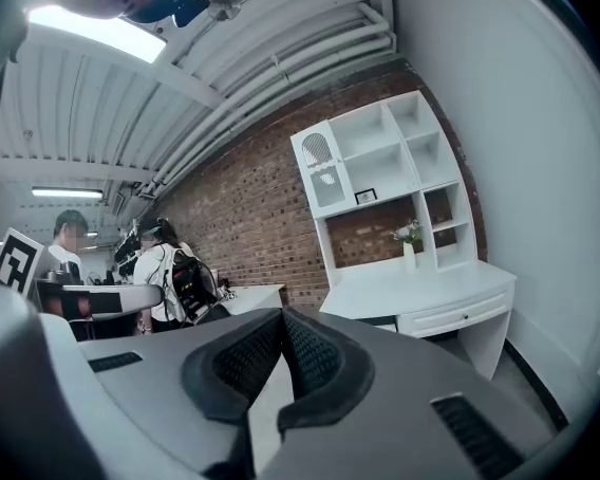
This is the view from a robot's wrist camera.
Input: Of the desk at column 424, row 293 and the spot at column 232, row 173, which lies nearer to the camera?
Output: desk at column 424, row 293
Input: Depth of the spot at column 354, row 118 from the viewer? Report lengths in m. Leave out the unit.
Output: 0.94
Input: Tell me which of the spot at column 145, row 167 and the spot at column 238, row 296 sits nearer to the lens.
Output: spot at column 238, row 296
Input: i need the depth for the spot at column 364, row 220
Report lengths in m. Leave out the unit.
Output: 1.24
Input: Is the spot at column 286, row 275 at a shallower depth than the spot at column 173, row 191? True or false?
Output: True
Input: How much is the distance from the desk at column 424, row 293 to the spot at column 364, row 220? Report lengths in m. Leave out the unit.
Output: 0.70
